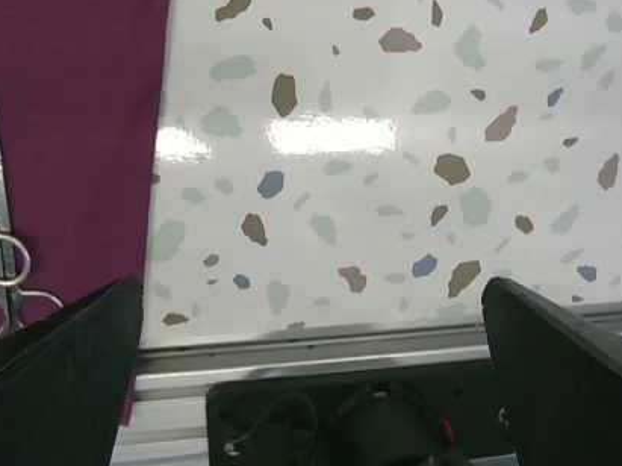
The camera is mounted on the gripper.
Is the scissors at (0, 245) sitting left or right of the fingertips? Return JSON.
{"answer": "left"}
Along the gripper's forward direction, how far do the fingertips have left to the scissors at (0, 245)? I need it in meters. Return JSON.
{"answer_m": 0.093}
